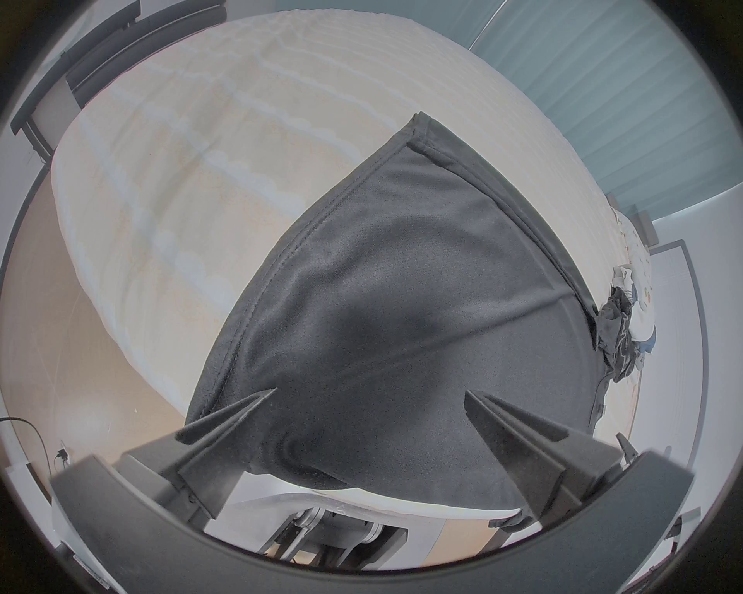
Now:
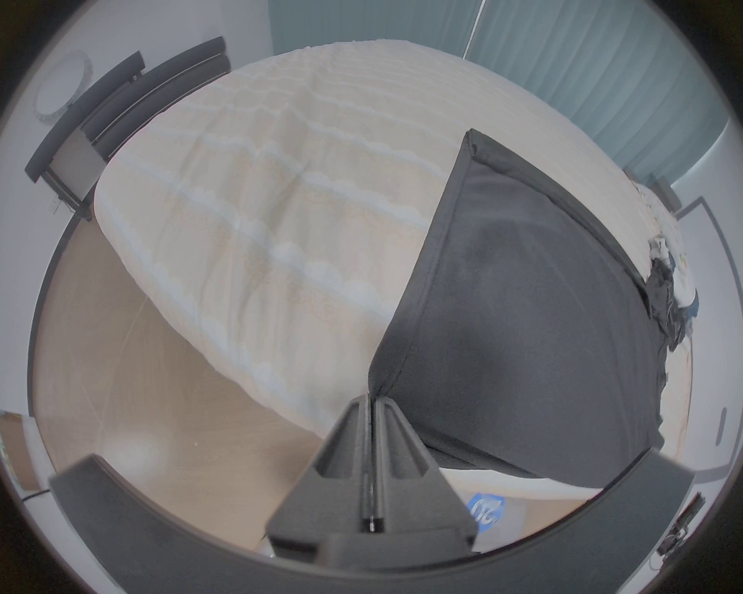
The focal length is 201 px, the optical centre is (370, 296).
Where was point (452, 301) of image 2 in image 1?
[312, 309]
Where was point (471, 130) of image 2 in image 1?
[420, 113]
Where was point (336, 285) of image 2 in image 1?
[198, 278]
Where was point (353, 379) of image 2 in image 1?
[201, 374]
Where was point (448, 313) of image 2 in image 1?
[303, 323]
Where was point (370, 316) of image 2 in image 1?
[222, 315]
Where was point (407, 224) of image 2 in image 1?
[287, 216]
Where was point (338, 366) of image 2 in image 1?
[190, 359]
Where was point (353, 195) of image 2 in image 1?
[243, 179]
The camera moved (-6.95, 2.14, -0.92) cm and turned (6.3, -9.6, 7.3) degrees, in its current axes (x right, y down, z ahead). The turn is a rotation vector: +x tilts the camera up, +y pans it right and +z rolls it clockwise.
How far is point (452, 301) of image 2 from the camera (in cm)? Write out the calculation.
Match in image 1: (312, 309)
Lens distortion: small
Corrected for the turn = (312, 309) rotated by (-6.3, 9.6, -7.3) degrees = (350, 336)
Parallax in x = 350 - 452 = -102 px
Pixels from centre = 350 - 370 = -20 px
Depth = (focal length × move right - pixels from centre × move ahead) / parallax = (201 × (-6.95) - (-20) × (-0.92)) / (-102) = (-1396.95 - 18.4) / (-102) = -1415.35 / (-102) = 13.9 cm
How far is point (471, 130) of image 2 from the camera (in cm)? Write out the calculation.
Match in image 1: (420, 113)
Lens distortion: too large to triangulate
Depth by eye ≈ 19.1 cm
